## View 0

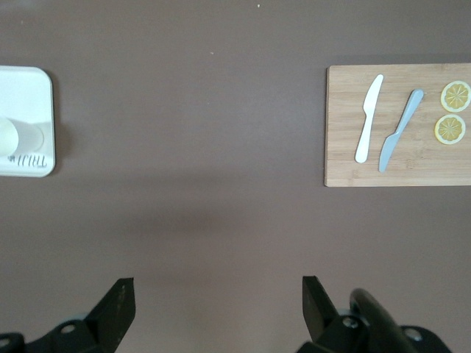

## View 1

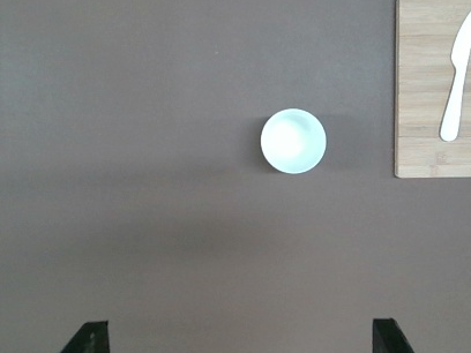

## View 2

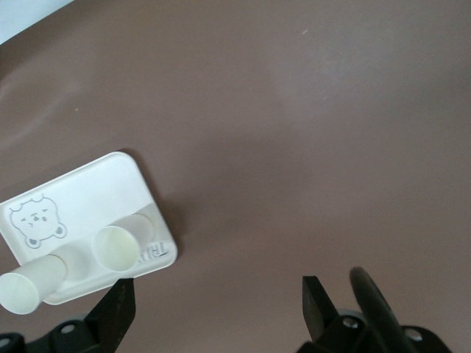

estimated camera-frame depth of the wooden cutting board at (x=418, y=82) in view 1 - 56 centimetres
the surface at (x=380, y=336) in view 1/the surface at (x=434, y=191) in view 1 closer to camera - The surface at (x=380, y=336) in view 1
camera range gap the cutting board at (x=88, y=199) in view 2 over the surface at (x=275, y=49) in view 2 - 8 centimetres
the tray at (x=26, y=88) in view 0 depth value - 58 centimetres
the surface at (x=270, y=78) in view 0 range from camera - 57 centimetres
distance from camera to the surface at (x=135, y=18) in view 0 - 56 centimetres
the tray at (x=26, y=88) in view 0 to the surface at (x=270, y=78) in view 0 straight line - 50 centimetres
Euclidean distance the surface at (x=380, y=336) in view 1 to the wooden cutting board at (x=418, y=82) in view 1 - 50 centimetres
